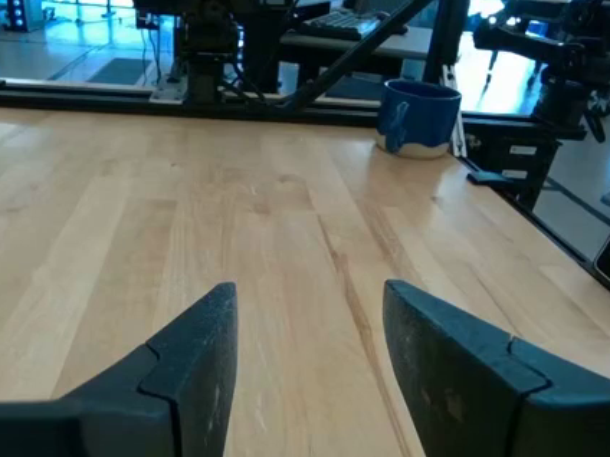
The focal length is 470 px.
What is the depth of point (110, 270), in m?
0.354
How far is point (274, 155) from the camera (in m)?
0.602
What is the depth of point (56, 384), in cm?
25.7
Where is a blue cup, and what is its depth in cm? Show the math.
Location: (419, 111)
Edges: (378, 113), (454, 124)
Apparent size = √((454 − 378)² + (124 − 113)²) = 77 px
Actual size ≈ 9.9 cm
Depth = focal length × actual size ÷ apparent size = 470 × 9.9 ÷ 77 = 60.4 cm
